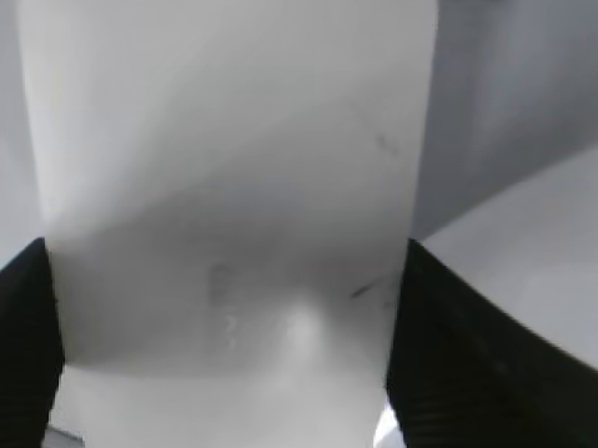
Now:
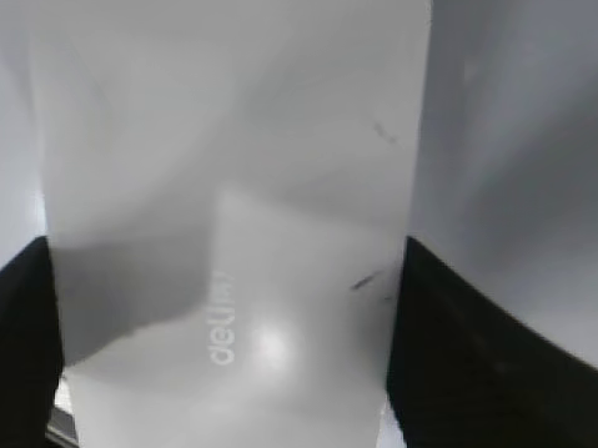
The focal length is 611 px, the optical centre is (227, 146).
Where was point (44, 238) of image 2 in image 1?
on the gripper
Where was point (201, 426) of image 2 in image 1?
out of view
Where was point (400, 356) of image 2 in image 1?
on the gripper
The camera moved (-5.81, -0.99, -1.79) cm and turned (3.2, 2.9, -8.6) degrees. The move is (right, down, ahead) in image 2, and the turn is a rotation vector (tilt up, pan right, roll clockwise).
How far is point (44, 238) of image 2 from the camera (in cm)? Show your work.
In image 1: it moves with the camera, so can't triangulate
Depth: about 11.3 cm
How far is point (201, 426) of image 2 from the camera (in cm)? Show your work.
In image 1: out of view, so can't triangulate
Depth: about 12.4 cm
